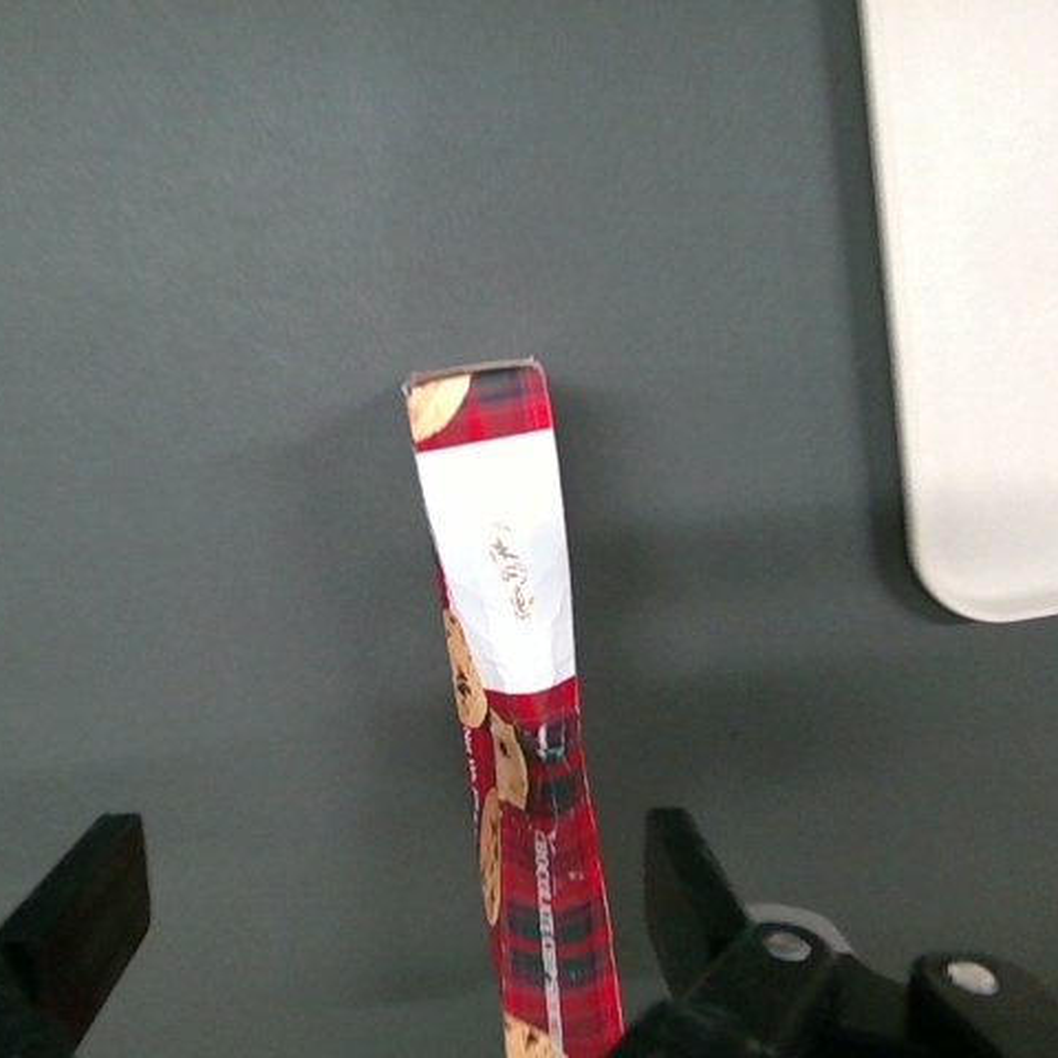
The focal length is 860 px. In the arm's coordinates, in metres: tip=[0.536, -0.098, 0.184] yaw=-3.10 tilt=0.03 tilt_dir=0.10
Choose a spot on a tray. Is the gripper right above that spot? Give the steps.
Tray: pixel (1041, 289)
Going straight down, the gripper lands at: (431, 600)
Gap right in the picture ~ 0.221 m
Gap up in the picture ~ 0.114 m
Picture right, in the arm's axes = (cos(yaw), sin(yaw)) = (cos(-3.10), sin(-3.10)) = (-0.999, -0.042)
Picture up, in the arm's axes = (-sin(yaw), cos(yaw)) = (0.042, -0.999)
Move = gap right * picture right + gap up * picture up = 0.221 * (-0.999, -0.042) + 0.114 * (0.042, -0.999) = (-0.216, -0.123) m
Goal = tip + move = (0.536, -0.098) + (-0.216, -0.123) = (0.320, -0.221) m
Distance to move = sqrt((-0.216)**2 + (-0.123)**2) = 0.249 m
Lined up (within 0.02 m)? 0.249 >= 0.02, so no
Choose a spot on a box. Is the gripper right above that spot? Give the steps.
Box: pixel (505, 664)
Going straight down, the gripper lands at: (431, 600)
Gap right in the picture ~ 0.025 m
Gap up in the picture ~ 0.003 m
Picture right, in the arm's axes = (cos(yaw), sin(yaw)) = (cos(-3.10), sin(-3.10)) = (-0.999, -0.042)
Picture up, in the arm's axes = (-sin(yaw), cos(yaw)) = (0.042, -0.999)
Move = gap right * picture right + gap up * picture up = 0.025 * (-0.999, -0.042) + 0.003 * (0.042, -0.999) = (-0.025, -0.004) m
Goal = tip + move = (0.536, -0.098) + (-0.025, -0.004) = (0.511, -0.102) m
Distance to move = sqrt((-0.025)**2 + (-0.004)**2) = 0.025 m
Lined up (within 0.02 m)? 0.025 >= 0.02, so no
